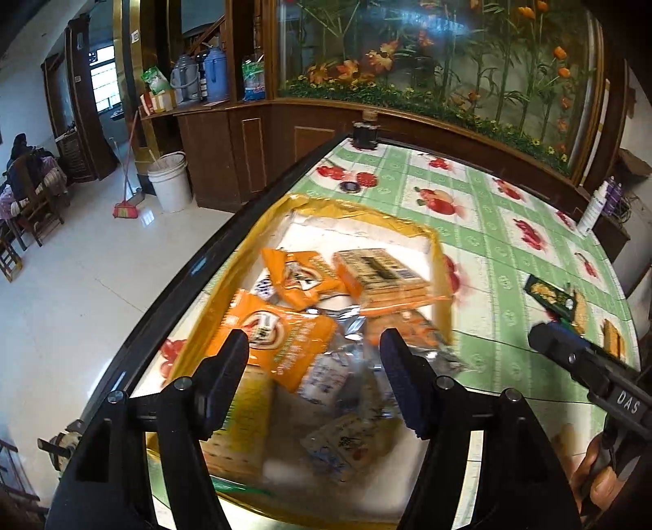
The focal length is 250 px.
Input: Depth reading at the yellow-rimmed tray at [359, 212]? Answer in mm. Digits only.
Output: 286
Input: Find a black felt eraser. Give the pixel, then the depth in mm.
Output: Not visible.
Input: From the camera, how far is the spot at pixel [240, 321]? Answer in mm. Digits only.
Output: 196
